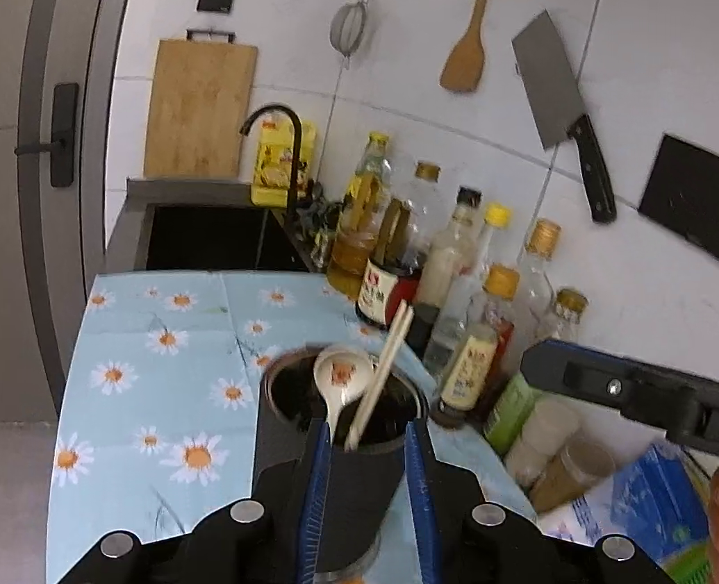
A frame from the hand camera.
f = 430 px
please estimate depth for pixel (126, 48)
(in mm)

828 mm.

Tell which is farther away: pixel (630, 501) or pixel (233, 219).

Pixel (233, 219).

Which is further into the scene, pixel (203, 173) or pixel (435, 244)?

Pixel (203, 173).

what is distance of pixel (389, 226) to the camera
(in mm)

602 mm.

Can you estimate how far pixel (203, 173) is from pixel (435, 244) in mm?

751 mm.

